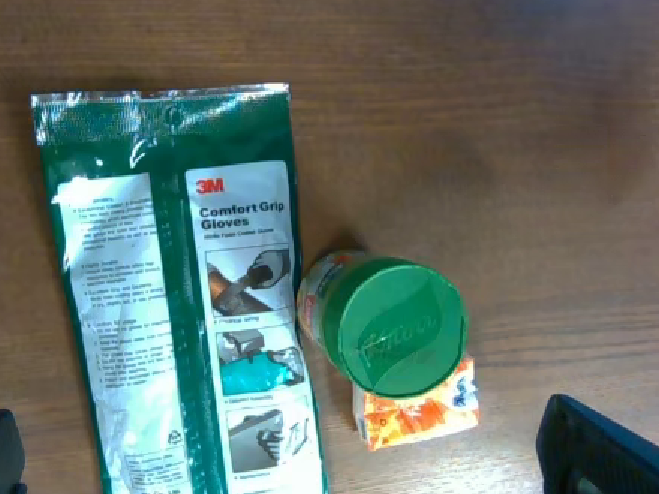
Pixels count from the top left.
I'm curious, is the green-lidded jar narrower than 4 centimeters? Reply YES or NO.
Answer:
NO
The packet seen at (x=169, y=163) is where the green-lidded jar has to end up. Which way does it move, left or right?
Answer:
left
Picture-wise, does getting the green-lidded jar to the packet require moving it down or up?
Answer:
up
